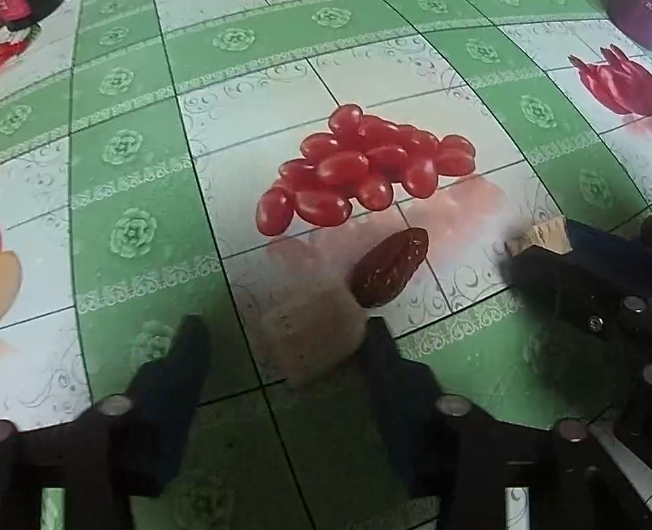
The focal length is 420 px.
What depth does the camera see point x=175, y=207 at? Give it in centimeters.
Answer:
15.1 centimeters
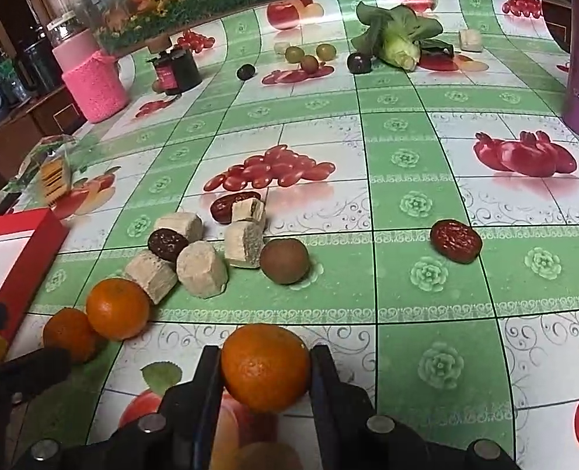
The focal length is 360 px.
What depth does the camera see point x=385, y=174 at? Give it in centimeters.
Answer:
23.2 centimeters
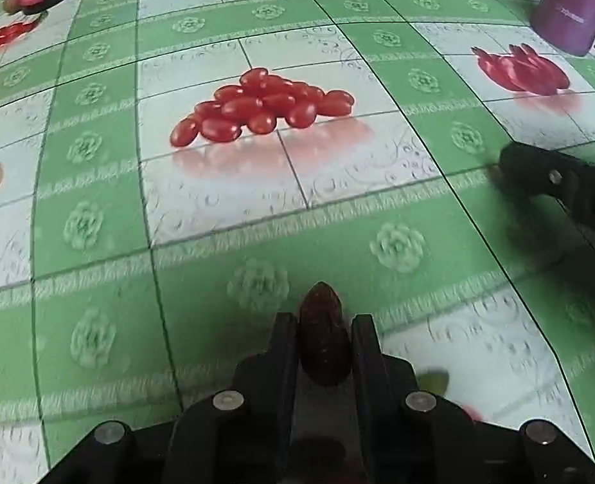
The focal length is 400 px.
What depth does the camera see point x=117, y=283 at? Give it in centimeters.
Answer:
14.5 centimeters
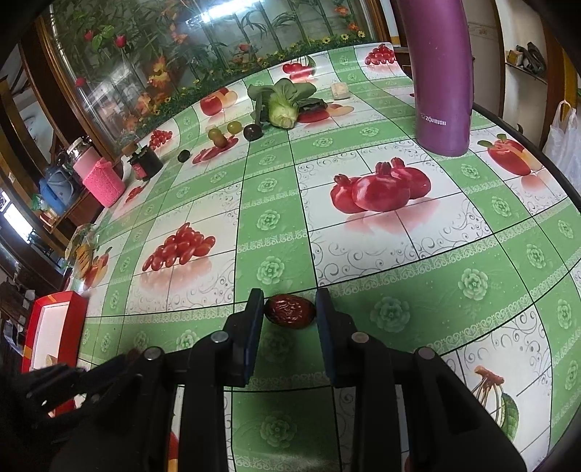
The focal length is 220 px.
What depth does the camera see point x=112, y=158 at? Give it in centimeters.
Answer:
103.9 centimeters
